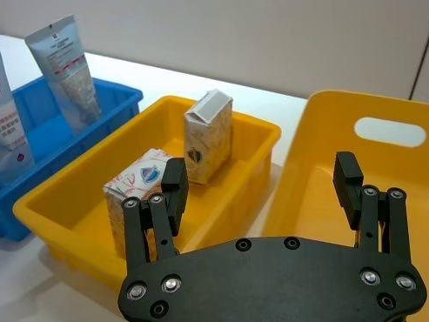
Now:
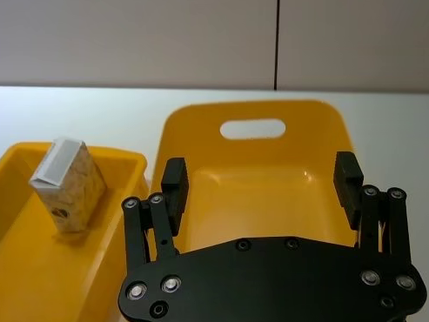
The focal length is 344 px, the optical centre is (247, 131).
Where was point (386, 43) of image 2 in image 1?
out of view
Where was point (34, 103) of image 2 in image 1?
[177, 82]
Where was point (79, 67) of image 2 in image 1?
[223, 60]
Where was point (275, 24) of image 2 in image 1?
[425, 45]
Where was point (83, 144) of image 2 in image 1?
[231, 100]
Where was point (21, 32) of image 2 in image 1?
[188, 20]
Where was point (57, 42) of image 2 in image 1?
[214, 33]
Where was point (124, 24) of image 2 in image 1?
[277, 25]
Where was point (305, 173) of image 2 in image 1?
out of view
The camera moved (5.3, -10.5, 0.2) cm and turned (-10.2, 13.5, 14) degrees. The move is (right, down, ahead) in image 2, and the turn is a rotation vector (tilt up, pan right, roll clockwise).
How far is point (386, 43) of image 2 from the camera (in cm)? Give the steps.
In image 1: out of view, so can't triangulate
Estimated depth ≈ 51.4 cm
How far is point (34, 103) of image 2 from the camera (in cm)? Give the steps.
In image 1: (177, 82)
Lens distortion: small
Without the rotation = (177, 82) rotated by (10.2, -13.5, -14) degrees = (63, 42)
Shift in y = 42 − 103 = -61 px
Pixels from centre = 42 − 131 = -89 px
Depth = (focal length × move down − pixels from centre × move ahead) ÷ shift = (344 × (-10.5) − (-89) × 0.2) ÷ (-61) = (-3612 − (-17.8)) ÷ (-61) = -3594.2 ÷ (-61) = 58.9 cm
